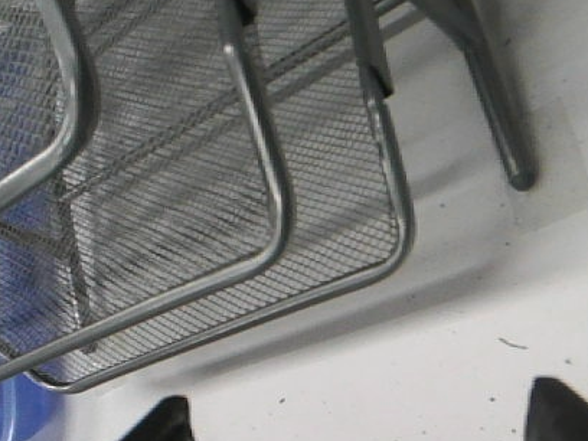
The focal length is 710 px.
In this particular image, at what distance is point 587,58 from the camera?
24.7 centimetres

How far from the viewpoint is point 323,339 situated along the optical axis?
31.1 cm

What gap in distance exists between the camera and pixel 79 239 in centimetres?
43.4

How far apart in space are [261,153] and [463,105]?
5.26 inches

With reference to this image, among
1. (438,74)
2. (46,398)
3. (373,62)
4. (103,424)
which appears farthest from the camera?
(46,398)

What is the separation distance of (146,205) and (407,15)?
7.19 inches

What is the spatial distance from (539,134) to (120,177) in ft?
0.83

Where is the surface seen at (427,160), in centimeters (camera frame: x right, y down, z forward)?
(5.4, -2.4, 28.7)

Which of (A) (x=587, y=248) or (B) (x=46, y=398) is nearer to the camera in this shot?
(A) (x=587, y=248)

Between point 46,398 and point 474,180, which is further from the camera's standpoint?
point 46,398

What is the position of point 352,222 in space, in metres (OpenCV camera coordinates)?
(0.025, 0.001, 0.308)

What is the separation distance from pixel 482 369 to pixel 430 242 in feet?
0.18

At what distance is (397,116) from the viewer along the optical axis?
0.30m

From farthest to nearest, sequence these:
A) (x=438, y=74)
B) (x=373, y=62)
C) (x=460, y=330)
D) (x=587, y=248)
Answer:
(x=438, y=74) → (x=460, y=330) → (x=587, y=248) → (x=373, y=62)

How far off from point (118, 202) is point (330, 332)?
0.17 meters

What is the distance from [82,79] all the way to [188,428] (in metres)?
0.08

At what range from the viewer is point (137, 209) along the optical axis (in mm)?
409

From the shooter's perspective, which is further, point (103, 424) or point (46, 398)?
point (46, 398)

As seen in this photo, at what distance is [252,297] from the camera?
0.29 m

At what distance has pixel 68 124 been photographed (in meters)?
0.16

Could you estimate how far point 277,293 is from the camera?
0.28 meters

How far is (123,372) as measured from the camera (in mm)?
333

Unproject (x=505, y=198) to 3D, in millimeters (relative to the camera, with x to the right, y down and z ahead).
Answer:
(79, -8, 260)
